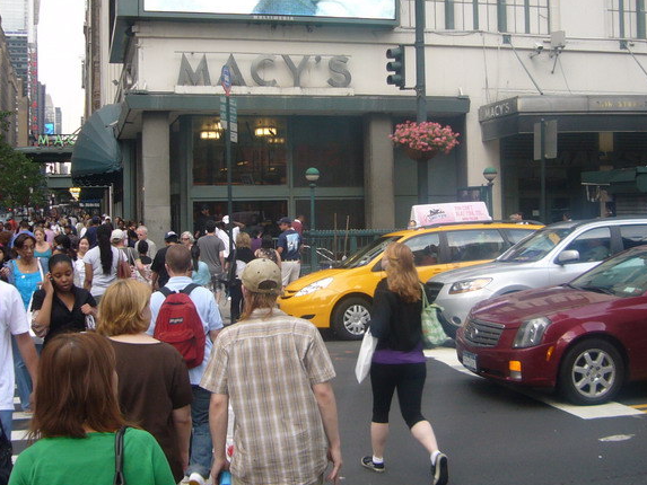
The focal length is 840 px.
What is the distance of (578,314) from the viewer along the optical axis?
27.5ft

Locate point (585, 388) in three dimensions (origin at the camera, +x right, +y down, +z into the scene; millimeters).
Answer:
(2654, 1479, 8440)

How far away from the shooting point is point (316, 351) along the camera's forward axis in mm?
4059

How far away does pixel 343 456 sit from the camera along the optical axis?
23.7 feet

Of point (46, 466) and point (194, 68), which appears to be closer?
point (46, 466)

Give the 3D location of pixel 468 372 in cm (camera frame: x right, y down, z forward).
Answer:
(183, 164, 1055)

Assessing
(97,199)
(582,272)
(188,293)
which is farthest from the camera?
(97,199)

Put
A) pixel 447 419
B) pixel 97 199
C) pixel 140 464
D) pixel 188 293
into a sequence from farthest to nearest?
pixel 97 199
pixel 447 419
pixel 188 293
pixel 140 464

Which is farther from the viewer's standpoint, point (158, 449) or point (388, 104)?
point (388, 104)

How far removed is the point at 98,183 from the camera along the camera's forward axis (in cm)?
4530

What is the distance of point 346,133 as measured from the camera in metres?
27.7

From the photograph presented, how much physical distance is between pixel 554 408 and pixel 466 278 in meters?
3.80

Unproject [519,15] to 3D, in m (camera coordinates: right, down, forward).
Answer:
(6.39, -7.40, 26.87)

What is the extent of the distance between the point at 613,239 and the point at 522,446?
222 inches

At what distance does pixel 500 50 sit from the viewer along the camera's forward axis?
86.8ft

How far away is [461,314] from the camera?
11817mm

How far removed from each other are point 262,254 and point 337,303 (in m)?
2.10

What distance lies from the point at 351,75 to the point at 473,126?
4.30 m

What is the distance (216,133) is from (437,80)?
7279 millimetres

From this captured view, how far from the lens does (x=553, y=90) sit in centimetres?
2659

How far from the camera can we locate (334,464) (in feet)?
13.7

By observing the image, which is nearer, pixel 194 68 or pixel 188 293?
pixel 188 293

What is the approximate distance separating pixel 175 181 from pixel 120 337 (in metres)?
24.7
